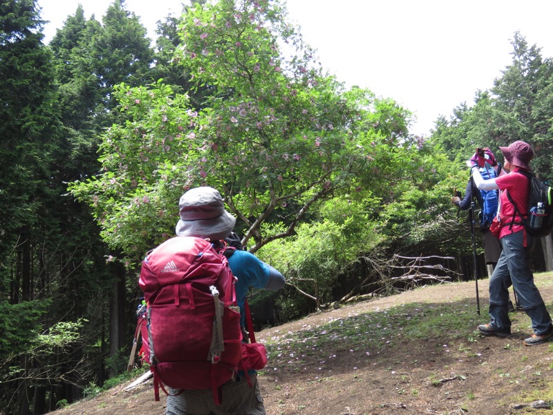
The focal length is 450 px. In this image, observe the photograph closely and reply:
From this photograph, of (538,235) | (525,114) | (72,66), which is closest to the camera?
(538,235)

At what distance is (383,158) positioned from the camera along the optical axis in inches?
274

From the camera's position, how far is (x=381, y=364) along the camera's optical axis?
470 centimetres

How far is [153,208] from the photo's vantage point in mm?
6605

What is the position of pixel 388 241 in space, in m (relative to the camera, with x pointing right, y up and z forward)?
(4.07, -1.22, 16.23)

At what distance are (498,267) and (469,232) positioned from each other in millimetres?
15374

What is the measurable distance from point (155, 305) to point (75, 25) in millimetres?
24004

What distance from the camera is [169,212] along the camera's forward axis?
22.0 feet

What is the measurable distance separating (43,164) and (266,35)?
9.87 metres

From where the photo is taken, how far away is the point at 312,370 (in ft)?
17.4

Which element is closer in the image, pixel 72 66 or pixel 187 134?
pixel 187 134

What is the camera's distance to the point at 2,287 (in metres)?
11.0

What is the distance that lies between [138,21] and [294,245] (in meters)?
16.1

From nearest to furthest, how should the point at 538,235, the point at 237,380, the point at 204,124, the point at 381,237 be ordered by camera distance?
the point at 237,380, the point at 538,235, the point at 204,124, the point at 381,237

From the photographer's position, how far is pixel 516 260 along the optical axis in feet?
13.0

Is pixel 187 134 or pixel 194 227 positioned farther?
pixel 187 134

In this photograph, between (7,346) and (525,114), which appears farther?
(525,114)

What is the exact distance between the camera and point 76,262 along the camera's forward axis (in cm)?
1645

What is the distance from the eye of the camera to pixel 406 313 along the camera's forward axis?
742 cm

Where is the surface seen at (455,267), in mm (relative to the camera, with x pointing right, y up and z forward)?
(7896, -2632, 19609)

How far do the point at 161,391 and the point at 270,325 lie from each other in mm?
8629

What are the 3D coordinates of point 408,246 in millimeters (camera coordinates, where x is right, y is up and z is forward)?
(5598, -1660, 18938)

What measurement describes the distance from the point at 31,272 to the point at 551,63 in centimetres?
2833
